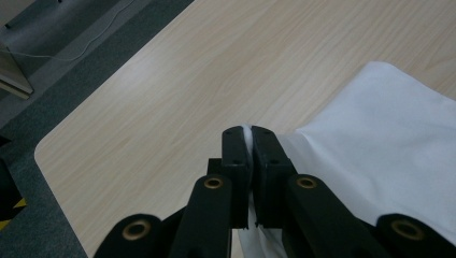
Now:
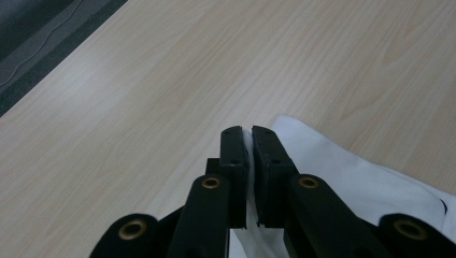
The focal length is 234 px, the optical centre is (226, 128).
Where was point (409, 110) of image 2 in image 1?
out of view
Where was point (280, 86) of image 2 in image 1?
[369, 39]
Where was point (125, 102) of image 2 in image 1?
[231, 49]
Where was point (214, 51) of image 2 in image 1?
[308, 10]
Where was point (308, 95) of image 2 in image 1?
[395, 46]
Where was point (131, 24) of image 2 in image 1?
out of view
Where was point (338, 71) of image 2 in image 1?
[426, 27]
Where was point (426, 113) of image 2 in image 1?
out of view
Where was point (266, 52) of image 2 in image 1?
[356, 11]
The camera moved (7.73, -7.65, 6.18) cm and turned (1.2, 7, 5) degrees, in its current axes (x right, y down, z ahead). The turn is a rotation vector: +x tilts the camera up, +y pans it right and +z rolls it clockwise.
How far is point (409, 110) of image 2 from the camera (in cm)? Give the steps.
In image 1: out of view, so can't triangulate
Depth ≈ 23.4 cm
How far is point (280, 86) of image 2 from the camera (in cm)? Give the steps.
In image 1: (369, 39)
Lens distortion: small
Without the rotation = (369, 39) rotated by (-1.2, -7, -5) degrees = (324, 40)
Shift in y = 40 - 86 = -46 px
Pixels from centre = 40 - 128 = -88 px
Depth = (focal length * move down - pixels from centre * move ahead) / shift = (234 * (-7.65) - (-88) * 6.18) / (-46) = (-1790.1 - (-543.84)) / (-46) = -1246.26 / (-46) = 27.1 cm
